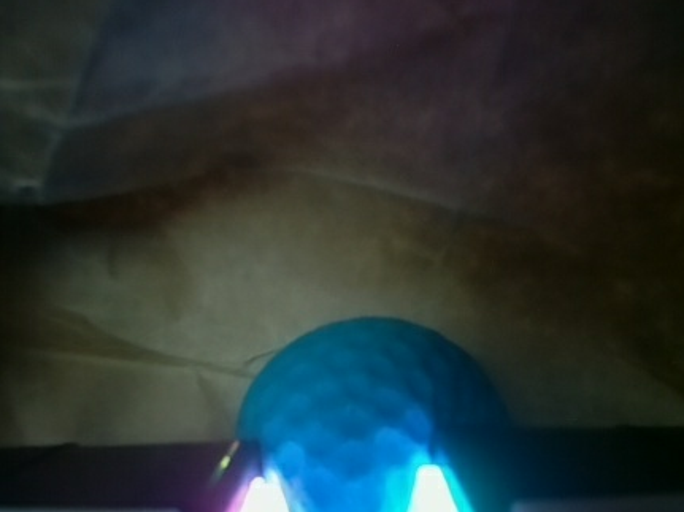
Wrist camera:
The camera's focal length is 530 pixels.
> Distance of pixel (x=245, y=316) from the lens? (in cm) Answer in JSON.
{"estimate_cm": 7.7}
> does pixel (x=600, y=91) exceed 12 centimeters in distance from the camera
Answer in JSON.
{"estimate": false}
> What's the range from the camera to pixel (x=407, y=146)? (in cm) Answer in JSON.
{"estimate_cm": 7.7}
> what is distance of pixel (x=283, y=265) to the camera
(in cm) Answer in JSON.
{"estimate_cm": 7.7}
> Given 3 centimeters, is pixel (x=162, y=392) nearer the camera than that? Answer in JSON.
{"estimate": false}
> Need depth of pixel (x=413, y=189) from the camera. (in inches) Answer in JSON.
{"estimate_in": 3.1}
